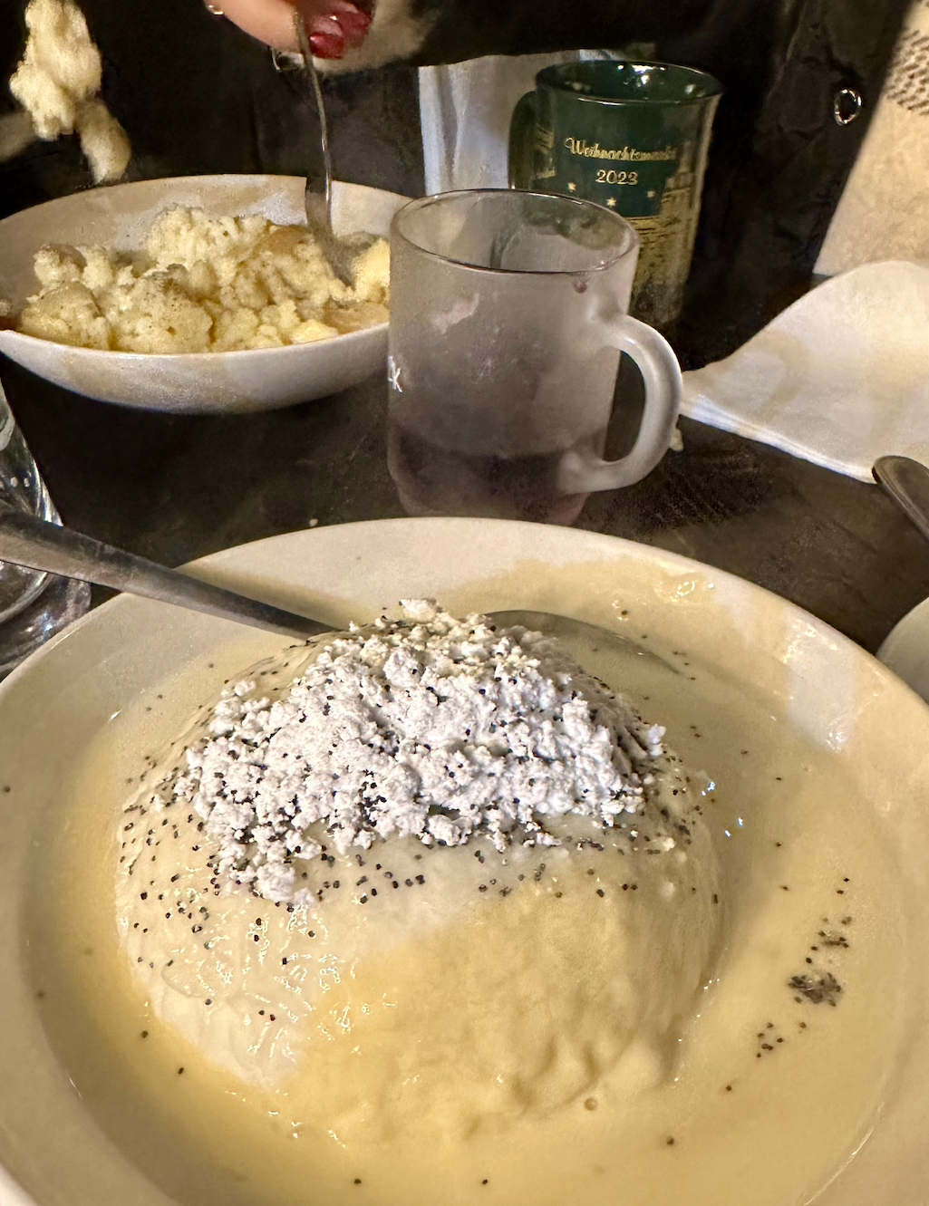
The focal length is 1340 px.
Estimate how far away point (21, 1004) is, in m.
0.273
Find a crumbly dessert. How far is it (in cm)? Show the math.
Location: (421, 877)
Edge pixels: (122, 863), (716, 896)
Span in the image = √((716 - 122)² + (896 - 863)²) = 595 px
Real span ≈ 12.7 cm
Distance from the camera = focal length × real span / span in the image = 1340 × 12.7 / 595 = 28.6 cm
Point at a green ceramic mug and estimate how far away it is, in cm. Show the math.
Location: (625, 159)
Edge pixels: (572, 64), (681, 305)
Span in the image = √((681 - 572)² + (305 - 64)²) = 265 px
Real span ≈ 9.1 cm
Distance from the camera = focal length × real span / span in the image = 1340 × 9.1 / 265 = 46.0 cm
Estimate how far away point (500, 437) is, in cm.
39.3
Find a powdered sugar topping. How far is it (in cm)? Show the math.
Location: (412, 749)
Edge pixels: (163, 789), (659, 728)
Span in the image = √((659 - 163)² + (789 - 728)²) = 500 px
Real span ≈ 10.9 cm
Distance from the camera = focal length × real span / span in the image = 1340 × 10.9 / 500 = 29.2 cm
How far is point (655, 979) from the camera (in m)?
0.287
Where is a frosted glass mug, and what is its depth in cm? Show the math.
Location: (516, 356)
Edge pixels: (506, 189), (525, 517)
Span in the image = √((525 - 506)² + (517 - 189)²) = 329 px
Real span ≈ 9.6 cm
Distance from the camera = focal length × real span / span in the image = 1340 × 9.6 / 329 = 39.1 cm
